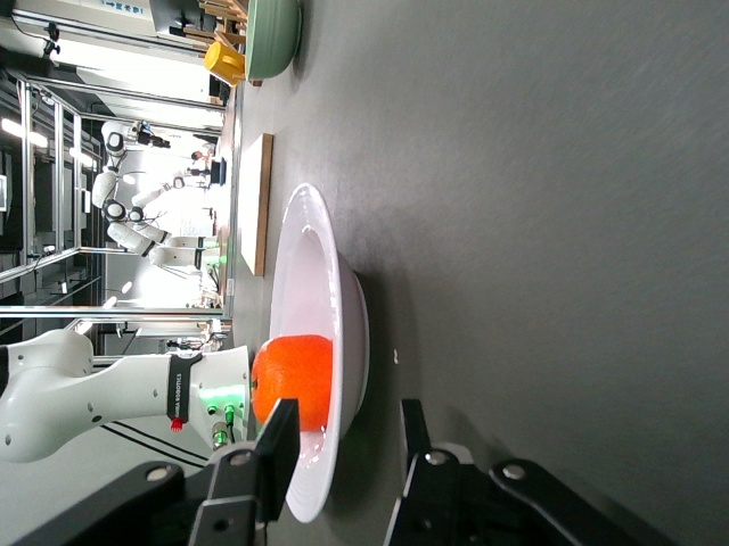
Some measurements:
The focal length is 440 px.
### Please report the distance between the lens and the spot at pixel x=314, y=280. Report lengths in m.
The spot at pixel x=314, y=280 sits about 0.342m away.

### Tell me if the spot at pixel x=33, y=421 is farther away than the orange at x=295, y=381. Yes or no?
Yes.

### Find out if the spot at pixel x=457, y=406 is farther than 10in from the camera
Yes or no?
No.

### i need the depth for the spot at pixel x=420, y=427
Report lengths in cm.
The depth is 13.7cm.

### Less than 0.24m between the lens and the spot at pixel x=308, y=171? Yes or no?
No.

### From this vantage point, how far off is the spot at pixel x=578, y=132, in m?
The camera is 0.122m from the spot at pixel x=578, y=132.

